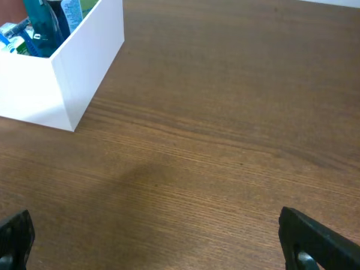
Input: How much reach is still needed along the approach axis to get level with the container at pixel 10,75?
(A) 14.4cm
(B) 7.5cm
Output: A
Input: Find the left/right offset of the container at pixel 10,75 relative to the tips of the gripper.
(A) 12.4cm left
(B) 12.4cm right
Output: A
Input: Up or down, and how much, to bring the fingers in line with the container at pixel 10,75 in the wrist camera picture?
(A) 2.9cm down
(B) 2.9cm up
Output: B
